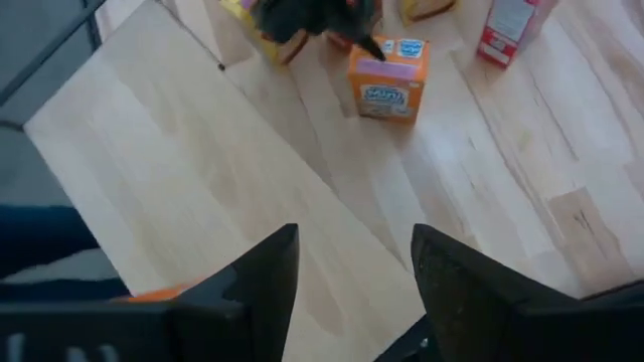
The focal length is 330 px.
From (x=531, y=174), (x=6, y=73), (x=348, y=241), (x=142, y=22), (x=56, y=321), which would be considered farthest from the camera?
(x=6, y=73)

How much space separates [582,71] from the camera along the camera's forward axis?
375 mm

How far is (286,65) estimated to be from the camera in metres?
0.453

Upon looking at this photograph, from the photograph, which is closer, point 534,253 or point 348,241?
point 348,241

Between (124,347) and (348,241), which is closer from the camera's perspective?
(124,347)

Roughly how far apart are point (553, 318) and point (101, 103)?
39.6 centimetres

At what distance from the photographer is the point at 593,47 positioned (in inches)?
14.82

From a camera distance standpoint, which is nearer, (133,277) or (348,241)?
(348,241)

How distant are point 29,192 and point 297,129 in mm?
1884

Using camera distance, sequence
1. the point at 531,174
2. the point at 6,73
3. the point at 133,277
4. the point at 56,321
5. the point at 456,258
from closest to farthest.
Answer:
the point at 56,321 → the point at 456,258 → the point at 133,277 → the point at 531,174 → the point at 6,73

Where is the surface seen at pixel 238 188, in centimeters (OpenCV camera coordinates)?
(-7.6, 0.4, 28.3)

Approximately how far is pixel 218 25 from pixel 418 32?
292 mm

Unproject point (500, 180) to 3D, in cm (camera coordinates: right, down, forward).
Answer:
(20.2, -0.4, 37.5)

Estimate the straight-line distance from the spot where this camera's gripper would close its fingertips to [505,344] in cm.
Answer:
5.6

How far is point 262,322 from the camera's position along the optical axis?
2.56 inches

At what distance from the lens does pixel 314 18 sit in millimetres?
222

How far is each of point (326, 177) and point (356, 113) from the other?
0.303ft

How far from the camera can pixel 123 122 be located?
12.52 inches

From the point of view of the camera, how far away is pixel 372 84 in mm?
322

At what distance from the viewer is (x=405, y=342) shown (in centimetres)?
24.6

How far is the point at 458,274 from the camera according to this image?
74 mm

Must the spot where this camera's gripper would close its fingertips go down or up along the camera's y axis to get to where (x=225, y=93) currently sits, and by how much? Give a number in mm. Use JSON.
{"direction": "up", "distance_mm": 102}

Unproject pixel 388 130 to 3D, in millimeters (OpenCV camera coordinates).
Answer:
(79, -67, 411)

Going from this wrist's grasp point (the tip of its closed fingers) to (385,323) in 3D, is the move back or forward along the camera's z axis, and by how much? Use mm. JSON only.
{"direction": "forward", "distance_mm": 135}

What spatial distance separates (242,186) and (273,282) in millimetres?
220

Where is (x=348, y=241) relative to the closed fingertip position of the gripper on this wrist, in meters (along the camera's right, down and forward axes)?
(0.007, 0.027, 0.149)

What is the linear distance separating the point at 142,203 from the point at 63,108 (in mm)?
146
